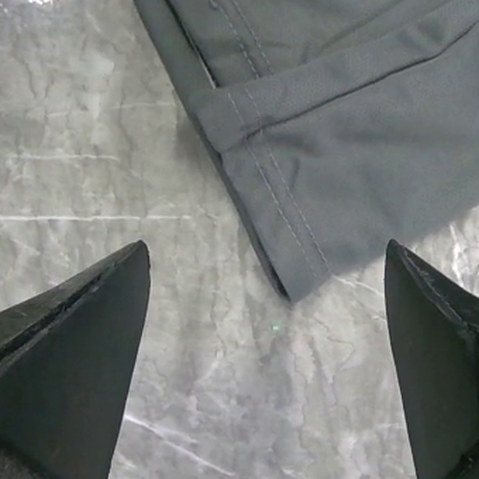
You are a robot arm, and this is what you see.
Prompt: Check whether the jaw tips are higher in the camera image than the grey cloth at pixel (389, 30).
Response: No

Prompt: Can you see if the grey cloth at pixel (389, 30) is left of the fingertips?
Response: No

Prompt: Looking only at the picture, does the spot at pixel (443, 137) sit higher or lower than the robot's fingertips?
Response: Higher

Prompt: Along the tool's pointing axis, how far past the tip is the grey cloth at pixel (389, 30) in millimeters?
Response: 108 mm

